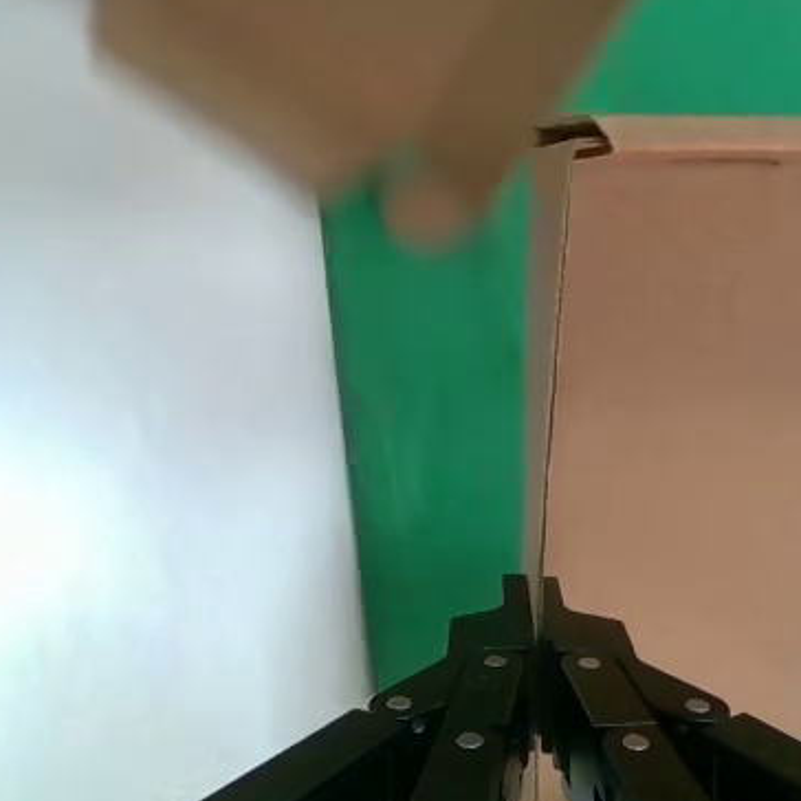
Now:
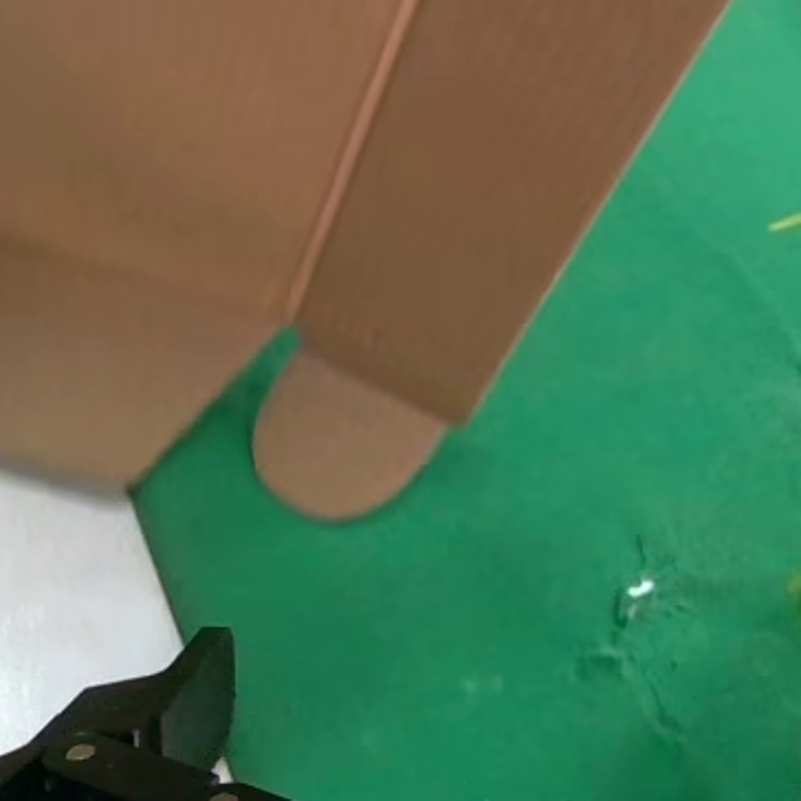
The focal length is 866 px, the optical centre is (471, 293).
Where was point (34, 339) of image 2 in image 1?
[297, 127]
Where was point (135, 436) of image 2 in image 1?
[329, 183]
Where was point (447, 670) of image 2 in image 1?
[442, 335]
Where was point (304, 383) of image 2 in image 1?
[413, 185]
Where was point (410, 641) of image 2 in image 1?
[428, 317]
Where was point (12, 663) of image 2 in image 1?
[258, 252]
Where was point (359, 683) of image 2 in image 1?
[398, 322]
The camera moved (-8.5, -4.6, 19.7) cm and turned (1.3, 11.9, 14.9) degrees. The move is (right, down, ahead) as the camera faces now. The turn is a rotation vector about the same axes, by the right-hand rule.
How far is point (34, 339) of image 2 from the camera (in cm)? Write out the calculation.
Match in image 1: (297, 127)
Lens distortion: small
Corrected for the turn = (297, 127) rotated by (-1.3, -11.9, -14.9) degrees = (64, 214)
Parallax in y = 214 - 339 = -125 px
Pixels from centre = 214 - 293 = -79 px
Depth = (focal length * move down - pixels from centre * move ahead) / parallax = (866 * (-4.6) - (-79) * 19.7) / (-125) = (-3983.6 - (-1556.3)) / (-125) = -2427.3 / (-125) = 19.4 cm
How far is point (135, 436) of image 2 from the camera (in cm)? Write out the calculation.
Match in image 1: (329, 183)
Lens distortion: small
Corrected for the turn = (329, 183) rotated by (-1.3, -11.9, -14.9) degrees = (114, 263)
Parallax in y = 263 - 436 = -173 px
Pixels from centre = 263 - 293 = -30 px
Depth = (focal length * move down - pixels from centre * move ahead) / parallax = (866 * (-4.6) - (-30) * 19.7) / (-173) = (-3983.6 - (-591)) / (-173) = -3392.6 / (-173) = 19.6 cm
